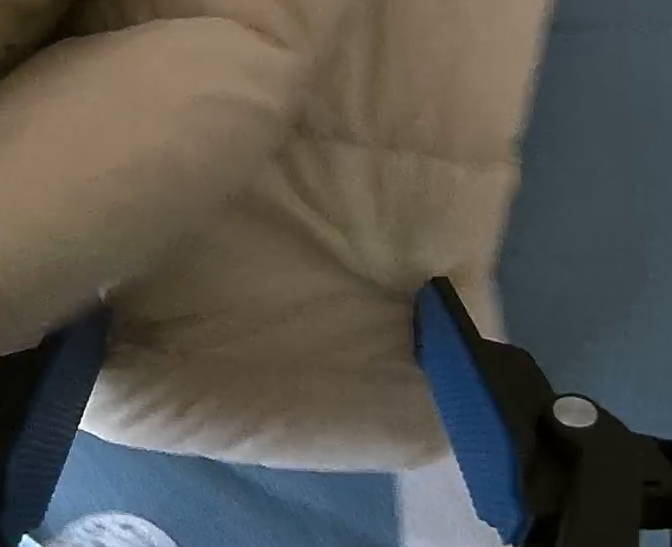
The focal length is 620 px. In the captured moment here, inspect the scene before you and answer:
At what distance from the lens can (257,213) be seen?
108mm

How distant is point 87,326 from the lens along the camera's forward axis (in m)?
0.100

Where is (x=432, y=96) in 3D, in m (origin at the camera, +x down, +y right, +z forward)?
(-0.033, 0.018, 0.110)

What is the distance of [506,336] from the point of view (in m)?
0.143

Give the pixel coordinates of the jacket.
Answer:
(86, 9)

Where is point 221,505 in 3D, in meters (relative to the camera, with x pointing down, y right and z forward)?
(0.057, -0.026, 0.140)

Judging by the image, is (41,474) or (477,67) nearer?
(41,474)

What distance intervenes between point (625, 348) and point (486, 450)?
0.074 m

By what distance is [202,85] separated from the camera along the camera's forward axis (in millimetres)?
77

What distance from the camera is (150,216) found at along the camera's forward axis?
0.079 metres

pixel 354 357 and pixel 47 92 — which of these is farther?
pixel 354 357

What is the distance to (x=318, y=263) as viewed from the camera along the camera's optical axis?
11.4cm

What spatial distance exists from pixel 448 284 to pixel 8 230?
75 mm

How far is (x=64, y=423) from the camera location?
0.089 meters

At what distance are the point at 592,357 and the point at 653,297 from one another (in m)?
0.022

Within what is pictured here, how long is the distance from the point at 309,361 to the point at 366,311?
1.5 centimetres

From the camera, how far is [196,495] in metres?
0.141
